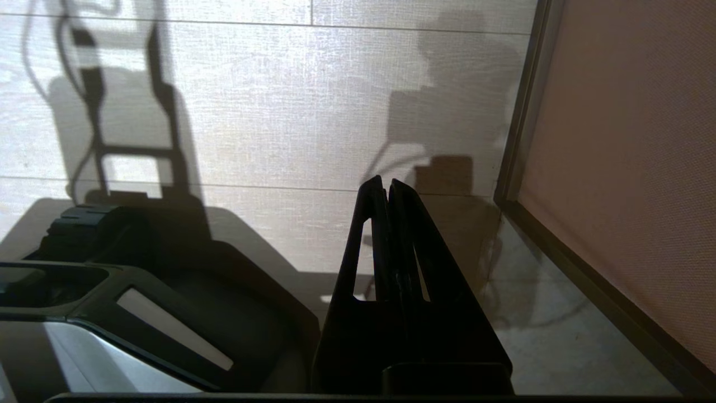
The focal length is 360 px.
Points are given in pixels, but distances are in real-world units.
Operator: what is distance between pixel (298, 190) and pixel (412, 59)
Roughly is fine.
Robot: Pixel (412, 59) lies at a distance from pixel (298, 190) of about 217 millimetres.
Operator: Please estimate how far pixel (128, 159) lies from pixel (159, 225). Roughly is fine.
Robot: The actual distance between pixel (128, 159) and pixel (159, 225) is close to 98 millimetres.
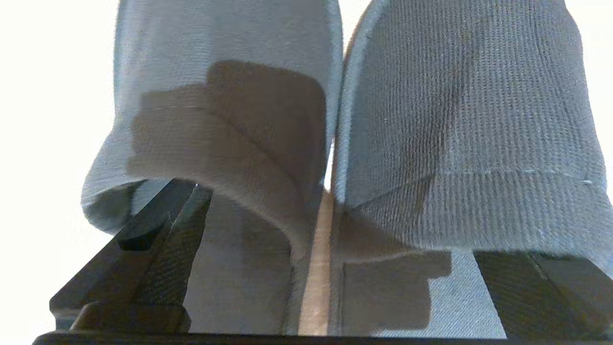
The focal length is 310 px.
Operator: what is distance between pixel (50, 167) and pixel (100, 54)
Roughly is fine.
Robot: Pixel (100, 54) lies at a distance from pixel (50, 167) of about 63 millimetres.
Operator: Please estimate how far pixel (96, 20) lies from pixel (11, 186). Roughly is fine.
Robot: The actual distance between pixel (96, 20) and pixel (11, 186) is close to 95 millimetres.
